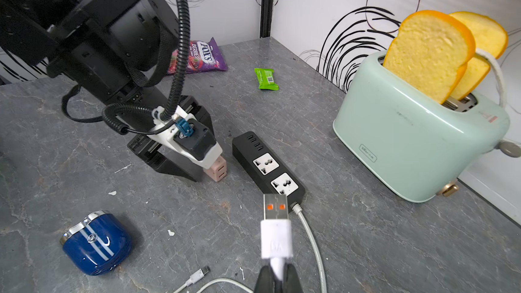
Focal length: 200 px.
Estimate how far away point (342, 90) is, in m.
0.625
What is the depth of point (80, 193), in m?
0.311
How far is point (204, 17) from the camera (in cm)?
63.9
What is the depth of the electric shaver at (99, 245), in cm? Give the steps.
Actual size: about 6.9 cm
Edges: (80, 222), (116, 266)
Apparent size = sqrt((116 - 80)^2 + (266 - 222)^2) = 57 px
Depth = focal length * actual size / apparent size = 200 * 6.9 / 57 = 24.2 cm
